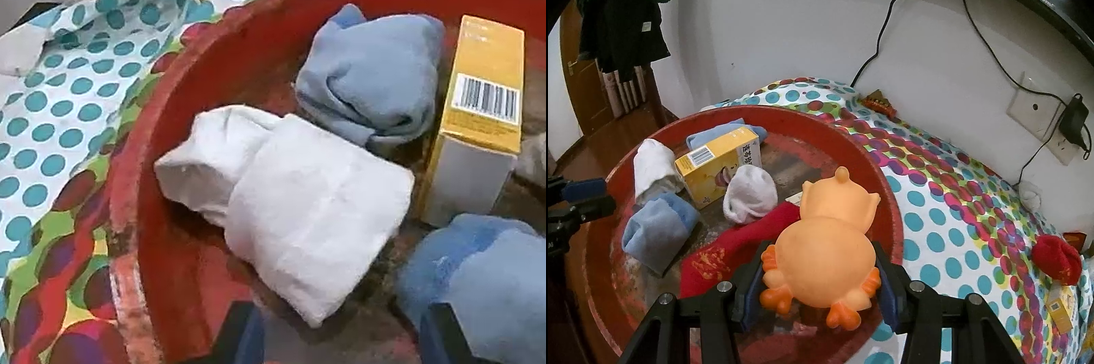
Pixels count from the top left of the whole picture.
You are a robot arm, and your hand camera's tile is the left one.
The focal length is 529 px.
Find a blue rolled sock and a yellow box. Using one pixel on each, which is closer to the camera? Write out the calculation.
Blue rolled sock: at (510, 302), depth ≈ 14.4 cm
Yellow box: at (477, 115), depth ≈ 18.4 cm
Comparison: 14.4 < 18.4
Closer: blue rolled sock
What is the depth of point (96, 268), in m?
0.192
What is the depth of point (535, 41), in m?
0.311
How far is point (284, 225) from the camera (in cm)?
16.2
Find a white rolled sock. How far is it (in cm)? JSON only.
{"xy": [296, 201], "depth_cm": 16.3}
